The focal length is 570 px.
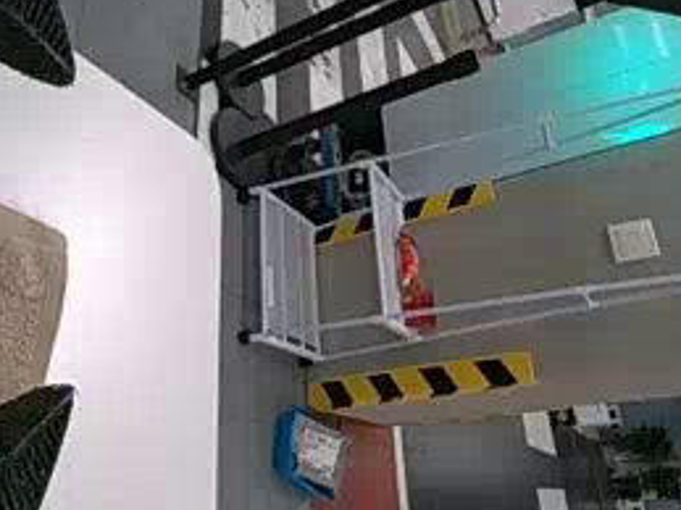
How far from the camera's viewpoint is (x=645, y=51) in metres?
2.061

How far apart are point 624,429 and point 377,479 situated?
12.008m

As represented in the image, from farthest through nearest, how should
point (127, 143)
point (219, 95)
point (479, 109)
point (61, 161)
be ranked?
1. point (479, 109)
2. point (219, 95)
3. point (127, 143)
4. point (61, 161)

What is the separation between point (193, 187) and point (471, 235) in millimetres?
1749

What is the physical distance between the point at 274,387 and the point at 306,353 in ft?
0.531

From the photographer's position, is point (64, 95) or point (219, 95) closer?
point (64, 95)

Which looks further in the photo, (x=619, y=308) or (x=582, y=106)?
(x=582, y=106)

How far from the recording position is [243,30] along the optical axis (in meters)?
2.311

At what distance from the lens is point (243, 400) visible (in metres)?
1.770

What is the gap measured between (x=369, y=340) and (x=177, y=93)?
1.080 m

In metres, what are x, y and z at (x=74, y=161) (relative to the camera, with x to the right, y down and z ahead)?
(-0.152, -0.053, 0.314)

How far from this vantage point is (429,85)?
1.767 m

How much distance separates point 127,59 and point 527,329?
1.484 meters

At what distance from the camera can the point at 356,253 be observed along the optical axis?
7.315 ft

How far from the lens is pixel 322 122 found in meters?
1.902

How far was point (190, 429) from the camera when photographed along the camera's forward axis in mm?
349

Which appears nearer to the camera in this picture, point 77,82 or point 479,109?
point 77,82

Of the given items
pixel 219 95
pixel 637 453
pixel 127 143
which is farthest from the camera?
pixel 637 453

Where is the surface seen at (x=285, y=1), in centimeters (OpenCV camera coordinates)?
(-27.9, -127.3, 279.2)

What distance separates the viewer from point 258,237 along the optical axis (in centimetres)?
206.6

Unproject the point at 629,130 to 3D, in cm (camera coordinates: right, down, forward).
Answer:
(95.6, -41.6, 193.3)

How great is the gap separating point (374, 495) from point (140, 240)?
236.9 centimetres

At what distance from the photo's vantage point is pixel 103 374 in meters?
0.299
